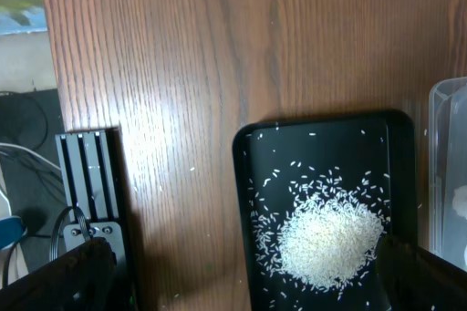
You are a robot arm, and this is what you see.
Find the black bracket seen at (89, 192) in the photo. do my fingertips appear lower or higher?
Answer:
lower
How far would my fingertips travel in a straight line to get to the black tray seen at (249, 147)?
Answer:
around 24.9 centimeters
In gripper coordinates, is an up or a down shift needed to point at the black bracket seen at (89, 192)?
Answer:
down
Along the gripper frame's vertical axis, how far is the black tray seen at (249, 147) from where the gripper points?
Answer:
down: 7.8 centimeters
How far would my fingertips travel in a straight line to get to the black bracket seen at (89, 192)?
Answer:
around 30.3 centimeters
